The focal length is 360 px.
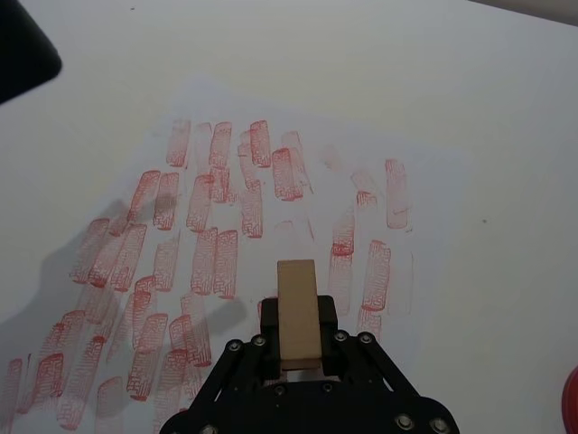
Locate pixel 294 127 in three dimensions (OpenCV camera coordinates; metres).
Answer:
(0.004, -0.062, 0.244)

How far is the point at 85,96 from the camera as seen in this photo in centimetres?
27.1

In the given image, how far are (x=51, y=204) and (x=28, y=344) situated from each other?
0.087 metres

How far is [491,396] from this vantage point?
0.167 meters

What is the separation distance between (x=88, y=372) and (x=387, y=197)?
0.622 feet

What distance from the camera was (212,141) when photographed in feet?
0.801

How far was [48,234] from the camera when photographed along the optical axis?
0.218 m

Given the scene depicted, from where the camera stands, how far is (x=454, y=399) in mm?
168

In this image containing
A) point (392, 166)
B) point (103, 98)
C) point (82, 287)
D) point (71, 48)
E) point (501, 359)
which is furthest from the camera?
point (71, 48)

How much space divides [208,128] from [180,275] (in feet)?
0.348

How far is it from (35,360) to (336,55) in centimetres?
27.7

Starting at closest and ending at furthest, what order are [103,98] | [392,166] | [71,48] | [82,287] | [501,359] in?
[501,359], [82,287], [392,166], [103,98], [71,48]

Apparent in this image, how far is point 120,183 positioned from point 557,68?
0.314 metres

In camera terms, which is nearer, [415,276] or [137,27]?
[415,276]

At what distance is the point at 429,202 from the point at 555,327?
0.292 feet

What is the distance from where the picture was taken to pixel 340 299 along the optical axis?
19.2 centimetres

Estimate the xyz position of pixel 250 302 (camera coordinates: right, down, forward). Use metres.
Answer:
(-0.021, 0.046, 0.194)

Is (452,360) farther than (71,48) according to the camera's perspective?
No

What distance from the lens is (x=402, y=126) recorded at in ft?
0.786

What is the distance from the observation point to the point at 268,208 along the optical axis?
0.219 m

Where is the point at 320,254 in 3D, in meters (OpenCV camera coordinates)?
(0.018, 0.021, 0.204)

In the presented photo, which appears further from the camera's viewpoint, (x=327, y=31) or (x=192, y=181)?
(x=327, y=31)

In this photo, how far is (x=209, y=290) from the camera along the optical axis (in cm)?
19.8
